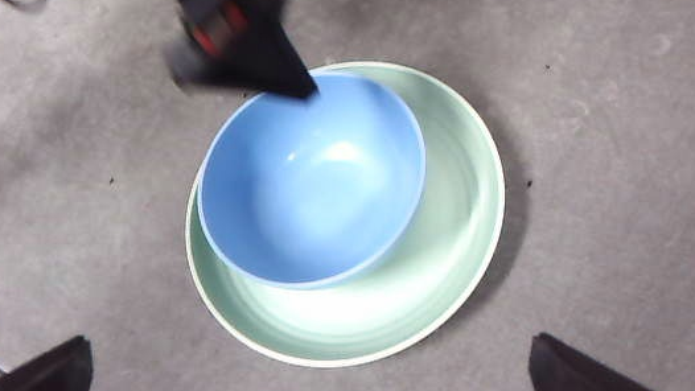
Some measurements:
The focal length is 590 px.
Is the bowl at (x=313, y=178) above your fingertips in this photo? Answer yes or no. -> Yes.
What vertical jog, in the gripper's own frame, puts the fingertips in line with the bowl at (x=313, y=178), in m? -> 0.051m down.
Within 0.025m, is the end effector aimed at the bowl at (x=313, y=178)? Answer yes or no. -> no
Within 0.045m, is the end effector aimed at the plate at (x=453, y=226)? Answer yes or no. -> no
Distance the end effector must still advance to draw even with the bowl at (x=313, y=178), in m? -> Roughly 0.272m.
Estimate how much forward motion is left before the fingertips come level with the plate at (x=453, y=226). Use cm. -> Approx. 22.4cm.
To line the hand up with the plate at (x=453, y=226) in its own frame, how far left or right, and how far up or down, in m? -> 0.085m to the right; 0.066m down.
